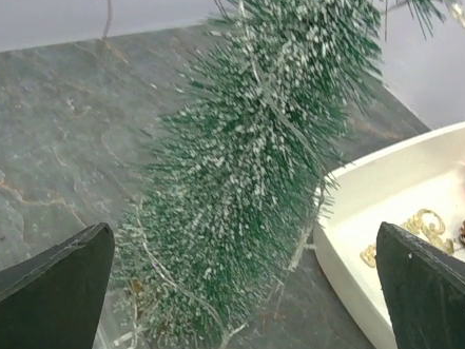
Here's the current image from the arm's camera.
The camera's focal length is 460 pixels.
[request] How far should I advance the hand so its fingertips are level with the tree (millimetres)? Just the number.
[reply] 68
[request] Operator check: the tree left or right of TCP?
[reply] left
